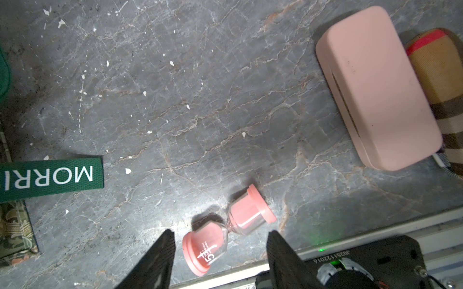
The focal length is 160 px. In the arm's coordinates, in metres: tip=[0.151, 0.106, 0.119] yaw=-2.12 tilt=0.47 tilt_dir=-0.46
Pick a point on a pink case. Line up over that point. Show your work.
Pink case: at (376, 85)
Going straight down, the gripper lands at: (228, 187)
Offset right in the image ≈ 0.157 m
Offset up in the image ≈ 0.111 m
Image right, in the arm's axes = (cos(yaw), sin(yaw)) = (cos(-2.12), sin(-2.12)) = (-0.522, -0.853)
Image up, in the arm's axes = (-sin(yaw), cos(yaw)) = (0.853, -0.522)
Move = offset right × image right + offset up × image up = 0.157 × (-0.522, -0.853) + 0.111 × (0.853, -0.522) = (0.013, -0.192) m
Goal = tip + move = (0.151, 0.106) + (0.013, -0.192) = (0.164, -0.086) m
Distance to move = √(0.013² + (-0.192)²) = 0.192 m
Lined up to begin with (within 0.02 m)? 0.192 ≥ 0.02, so no
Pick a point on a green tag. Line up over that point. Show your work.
Green tag: at (50, 177)
Going straight down, the gripper lands at: (228, 187)
Offset right in the image ≈ -0.206 m
Offset up in the image ≈ 0.013 m
Image right, in the arm's axes = (cos(yaw), sin(yaw)) = (cos(-2.12), sin(-2.12)) = (-0.522, -0.853)
Image up, in the arm's axes = (-sin(yaw), cos(yaw)) = (0.853, -0.522)
Move = offset right × image right + offset up × image up = -0.206 × (-0.522, -0.853) + 0.013 × (0.853, -0.522) = (0.119, 0.169) m
Goal = tip + move = (0.151, 0.106) + (0.119, 0.169) = (0.270, 0.275) m
Distance to move = √(0.119² + 0.169²) = 0.207 m
Lined up to begin with (within 0.02 m)? 0.207 ≥ 0.02, so no
